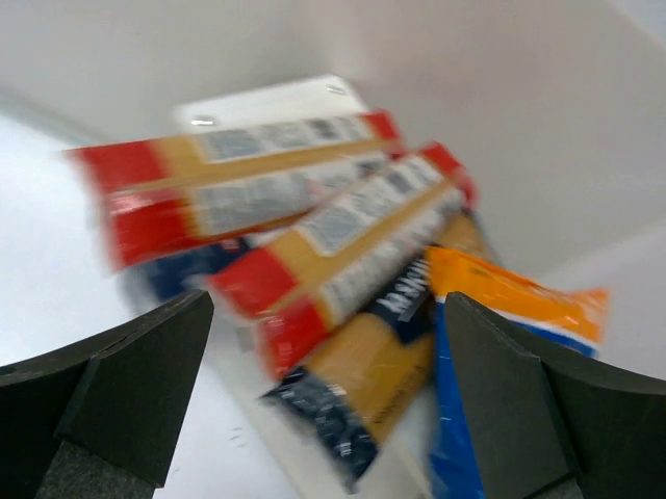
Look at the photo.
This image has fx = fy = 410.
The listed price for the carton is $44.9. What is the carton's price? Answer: $44.9
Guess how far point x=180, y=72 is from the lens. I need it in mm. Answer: ~495 mm
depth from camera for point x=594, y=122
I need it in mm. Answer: ~429 mm
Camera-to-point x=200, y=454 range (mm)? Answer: ~537 mm
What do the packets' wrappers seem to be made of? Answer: Thin, shiny plastic film
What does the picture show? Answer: Several red, tan, dark blue and orange-and-blue packets lie in a pale, blurry setting, with two black gripper fingers in front.
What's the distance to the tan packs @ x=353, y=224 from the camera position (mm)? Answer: ~317 mm
